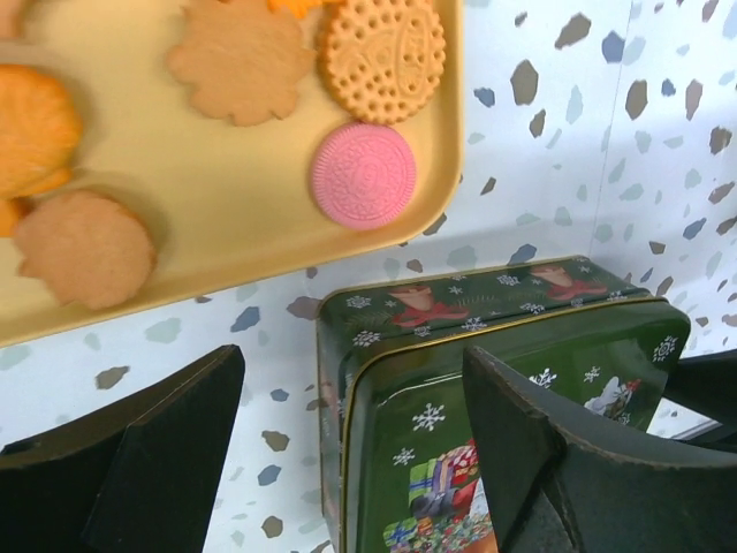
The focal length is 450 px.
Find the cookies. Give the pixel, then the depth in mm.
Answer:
[380, 52], 160 mm

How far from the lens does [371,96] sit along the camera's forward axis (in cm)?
16.5

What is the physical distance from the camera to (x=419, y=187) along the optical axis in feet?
0.654

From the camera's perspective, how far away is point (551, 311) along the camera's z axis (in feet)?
0.657

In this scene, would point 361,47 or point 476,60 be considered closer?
point 361,47

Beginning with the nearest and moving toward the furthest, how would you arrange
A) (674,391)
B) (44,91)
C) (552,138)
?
(44,91), (552,138), (674,391)

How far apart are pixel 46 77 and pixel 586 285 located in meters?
0.231

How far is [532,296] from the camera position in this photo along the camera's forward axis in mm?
212

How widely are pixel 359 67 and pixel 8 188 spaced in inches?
4.71

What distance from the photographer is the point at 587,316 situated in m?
0.199

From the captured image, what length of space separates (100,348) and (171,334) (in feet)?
0.090

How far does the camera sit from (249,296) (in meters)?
0.199

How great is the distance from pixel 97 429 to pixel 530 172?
0.682 ft

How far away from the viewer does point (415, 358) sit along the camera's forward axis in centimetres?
17.0

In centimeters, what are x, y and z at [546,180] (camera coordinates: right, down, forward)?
(8.7, -5.1, 22.9)

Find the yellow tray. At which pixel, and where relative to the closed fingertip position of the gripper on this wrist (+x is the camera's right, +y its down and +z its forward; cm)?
[230,225], offset (-5.0, -4.6, 3.1)

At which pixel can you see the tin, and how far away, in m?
(461, 303), 0.205 m

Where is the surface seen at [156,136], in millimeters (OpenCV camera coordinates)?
(-77, -50, 156)

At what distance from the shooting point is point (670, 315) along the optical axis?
205 mm

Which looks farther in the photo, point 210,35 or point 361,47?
point 361,47
